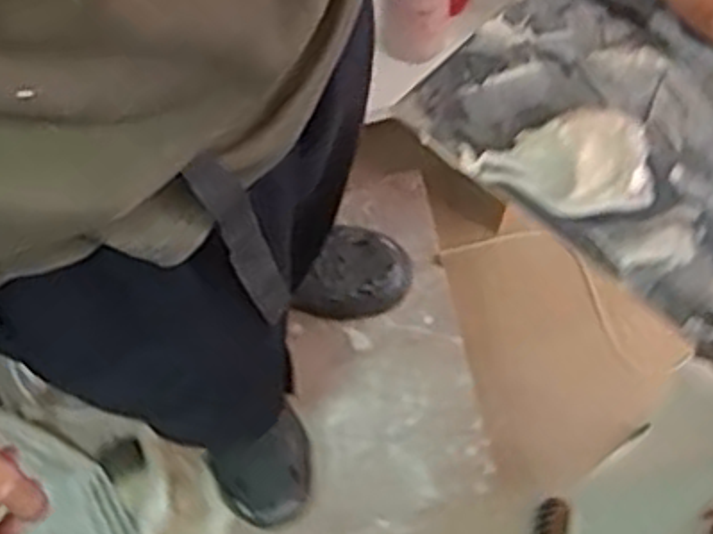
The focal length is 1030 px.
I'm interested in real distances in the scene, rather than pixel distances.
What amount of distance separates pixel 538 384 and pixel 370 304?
2.190 feet

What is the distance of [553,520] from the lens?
5.927ft

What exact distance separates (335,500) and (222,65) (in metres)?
0.947

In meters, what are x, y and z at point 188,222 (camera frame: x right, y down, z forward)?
(-0.084, -0.023, 0.524)

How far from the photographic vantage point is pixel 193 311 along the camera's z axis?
0.613 m

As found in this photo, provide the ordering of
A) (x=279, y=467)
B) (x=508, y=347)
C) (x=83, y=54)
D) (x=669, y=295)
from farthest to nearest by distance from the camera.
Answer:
(x=508, y=347) → (x=279, y=467) → (x=83, y=54) → (x=669, y=295)

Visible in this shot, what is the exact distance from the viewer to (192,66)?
42.7 cm

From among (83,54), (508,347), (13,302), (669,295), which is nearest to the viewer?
(669,295)

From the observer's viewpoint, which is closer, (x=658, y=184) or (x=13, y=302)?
(x=658, y=184)

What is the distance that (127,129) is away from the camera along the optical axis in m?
0.423

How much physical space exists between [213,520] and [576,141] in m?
1.062

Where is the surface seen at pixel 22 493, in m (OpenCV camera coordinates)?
(-0.189, 0.128, 0.608)

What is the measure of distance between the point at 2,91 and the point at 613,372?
1608 mm

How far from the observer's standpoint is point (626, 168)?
325mm

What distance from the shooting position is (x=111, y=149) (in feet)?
1.386

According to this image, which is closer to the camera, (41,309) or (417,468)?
(41,309)

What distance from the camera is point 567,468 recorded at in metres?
1.828

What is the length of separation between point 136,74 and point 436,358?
974mm

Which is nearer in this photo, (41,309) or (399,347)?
(41,309)

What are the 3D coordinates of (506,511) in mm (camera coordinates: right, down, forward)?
(270, 439, 1857)

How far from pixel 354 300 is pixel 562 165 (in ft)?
3.272

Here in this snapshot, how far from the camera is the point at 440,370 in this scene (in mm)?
1341

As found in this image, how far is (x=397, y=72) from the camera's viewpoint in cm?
127.1
